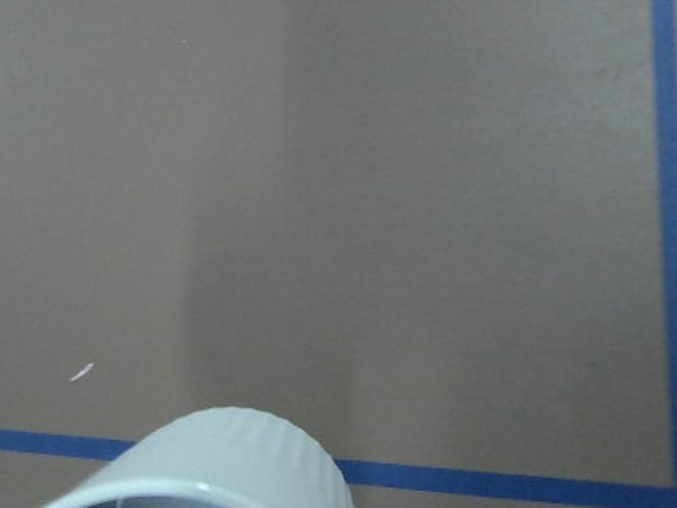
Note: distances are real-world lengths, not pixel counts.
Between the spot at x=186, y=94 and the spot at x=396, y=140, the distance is 11.7 centimeters.
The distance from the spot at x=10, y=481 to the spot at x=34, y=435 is 2.5 centimeters.
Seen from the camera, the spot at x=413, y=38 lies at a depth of 36.2 centimeters.
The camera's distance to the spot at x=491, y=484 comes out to 30.3 centimeters.
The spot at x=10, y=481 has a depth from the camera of 35.3 centimeters.
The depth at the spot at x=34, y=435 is 35.6 centimeters.
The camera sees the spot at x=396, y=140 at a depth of 35.1 centimeters.
